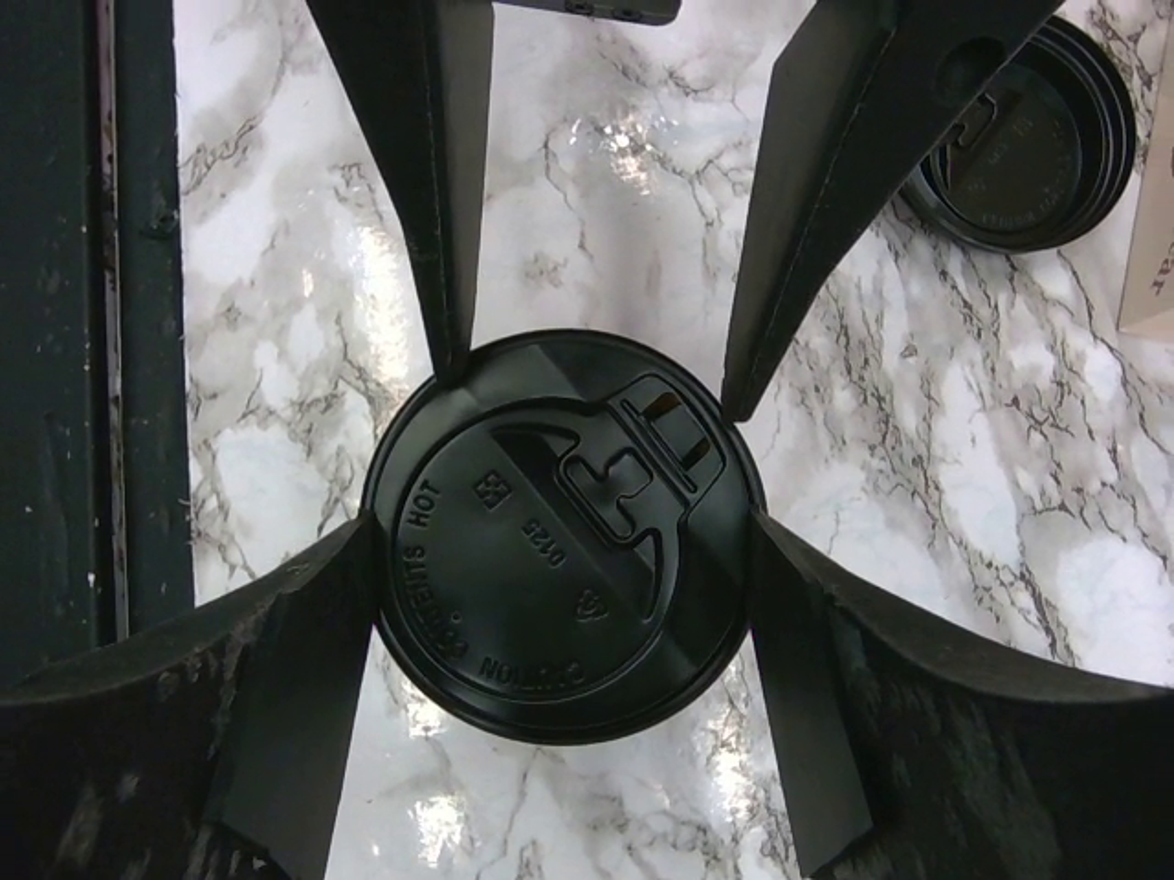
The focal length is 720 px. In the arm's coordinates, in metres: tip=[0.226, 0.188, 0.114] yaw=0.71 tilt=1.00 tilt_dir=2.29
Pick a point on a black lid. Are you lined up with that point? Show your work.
Black lid: pixel (564, 499)
Where the gripper would land if it went straight down: (562, 538)
Offset right in the picture ≈ 0.000 m
Offset up in the picture ≈ 0.008 m
Picture right, in the arm's axes = (cos(yaw), sin(yaw)) = (cos(0.71), sin(0.71)) = (0.758, 0.652)
Picture up, in the arm's axes = (-sin(yaw), cos(yaw)) = (-0.652, 0.758)
Move = offset right * picture right + offset up * picture up = 0.000 * (0.758, 0.652) + 0.008 * (-0.652, 0.758) = (-0.005, 0.006) m
Goal = tip + move = (0.226, 0.188) + (-0.005, 0.006) = (0.221, 0.194) m
Distance to move = sqrt((-0.005)^2 + 0.006^2) = 0.008 m
Lined up (within 0.02 m)? 0.008 < 0.02, so yes
